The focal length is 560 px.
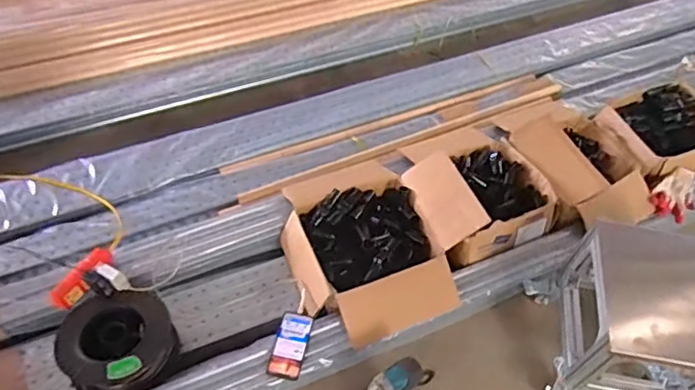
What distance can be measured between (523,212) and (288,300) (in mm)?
657

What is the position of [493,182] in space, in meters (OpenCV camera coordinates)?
(0.419, -0.035, 1.594)

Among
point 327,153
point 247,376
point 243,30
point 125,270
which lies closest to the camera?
point 247,376

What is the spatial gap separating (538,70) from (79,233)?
160.5 centimetres

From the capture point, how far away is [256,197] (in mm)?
1612

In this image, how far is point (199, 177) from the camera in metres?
1.675

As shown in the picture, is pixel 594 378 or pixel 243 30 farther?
pixel 243 30

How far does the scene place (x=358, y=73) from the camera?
81.03 inches

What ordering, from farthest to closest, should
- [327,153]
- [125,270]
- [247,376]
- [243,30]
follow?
[243,30] → [327,153] → [125,270] → [247,376]

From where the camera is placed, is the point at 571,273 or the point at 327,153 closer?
the point at 571,273

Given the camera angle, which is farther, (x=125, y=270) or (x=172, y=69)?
(x=172, y=69)

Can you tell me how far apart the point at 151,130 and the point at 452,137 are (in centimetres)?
96.8

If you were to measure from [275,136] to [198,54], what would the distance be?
0.448m

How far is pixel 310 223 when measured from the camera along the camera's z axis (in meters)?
1.460

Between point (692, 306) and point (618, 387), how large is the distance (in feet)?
1.801

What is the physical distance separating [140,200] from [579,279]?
48.64 inches

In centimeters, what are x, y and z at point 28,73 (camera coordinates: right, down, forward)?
(-98.8, -37.8, 179.9)

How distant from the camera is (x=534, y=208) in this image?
4.926 feet

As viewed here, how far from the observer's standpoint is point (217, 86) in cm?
193.5

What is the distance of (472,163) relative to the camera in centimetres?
162.6

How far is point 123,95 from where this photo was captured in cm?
185.7

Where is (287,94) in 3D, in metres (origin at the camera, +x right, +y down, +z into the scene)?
(-0.209, -0.352, 1.991)

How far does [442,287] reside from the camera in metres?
1.347
